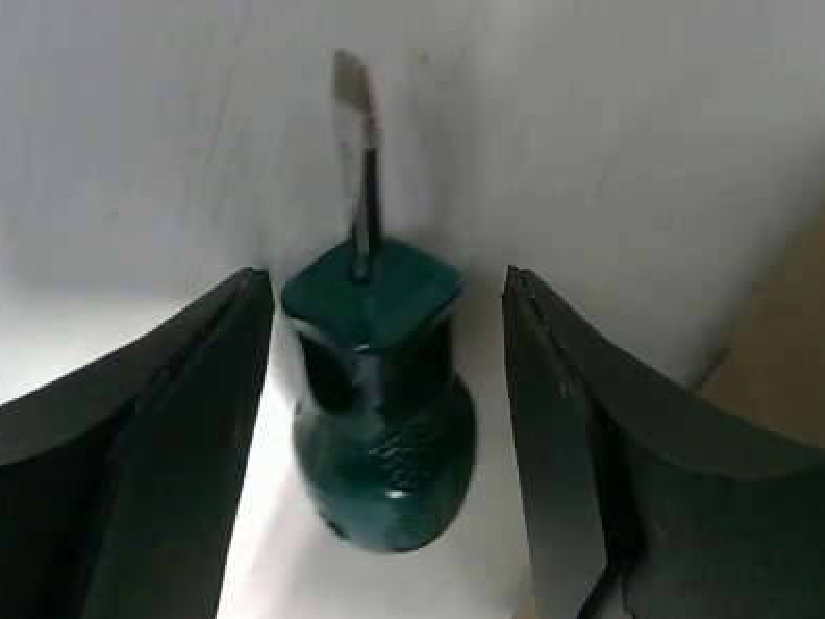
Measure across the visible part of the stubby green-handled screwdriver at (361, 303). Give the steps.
Actual size ~ 2.8 cm
Endpoints: (285, 311), (459, 295)
Size in pixels = sqrt((459 - 285)**2 + (311 - 295)**2) = 175 px
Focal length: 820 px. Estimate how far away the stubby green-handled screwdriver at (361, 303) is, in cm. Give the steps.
Distance from the camera = focal length * actual size / size in pixels = 820 * 2.8 / 175 = 13.1 cm
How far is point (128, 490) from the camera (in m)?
0.079
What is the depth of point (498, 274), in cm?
15.0
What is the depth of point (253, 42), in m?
0.118
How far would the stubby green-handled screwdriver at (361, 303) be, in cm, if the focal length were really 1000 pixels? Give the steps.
Distance from the camera = focal length * actual size / size in pixels = 1000 * 2.8 / 175 = 16.0 cm
